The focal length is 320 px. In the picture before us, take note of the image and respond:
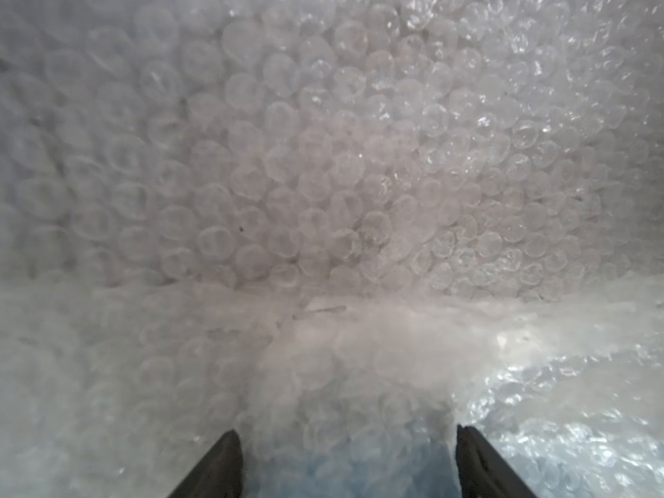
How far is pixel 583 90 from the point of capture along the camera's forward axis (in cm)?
10.5

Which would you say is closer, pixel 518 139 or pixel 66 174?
pixel 66 174

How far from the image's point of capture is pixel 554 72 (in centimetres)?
10.1

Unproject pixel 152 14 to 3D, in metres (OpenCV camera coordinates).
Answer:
(-0.041, -0.051, 0.079)

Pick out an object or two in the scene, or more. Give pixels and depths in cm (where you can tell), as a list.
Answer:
- sheet [345, 161]: 9.5 cm
- wrapped vase [345, 491]

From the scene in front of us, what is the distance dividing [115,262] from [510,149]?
0.413ft

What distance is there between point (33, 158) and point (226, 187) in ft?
0.137

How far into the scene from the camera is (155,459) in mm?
103

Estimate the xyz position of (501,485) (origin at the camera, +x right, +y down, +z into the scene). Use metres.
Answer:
(0.036, 0.048, 0.066)

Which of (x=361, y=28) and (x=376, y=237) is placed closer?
(x=361, y=28)

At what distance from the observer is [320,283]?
113mm

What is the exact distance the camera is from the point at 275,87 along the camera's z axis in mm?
86

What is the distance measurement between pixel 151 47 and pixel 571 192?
0.136 metres

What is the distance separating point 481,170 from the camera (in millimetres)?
103

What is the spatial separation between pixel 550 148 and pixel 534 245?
0.032 meters

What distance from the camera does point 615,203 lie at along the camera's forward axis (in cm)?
11.8

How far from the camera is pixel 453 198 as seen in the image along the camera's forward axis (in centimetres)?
10.5
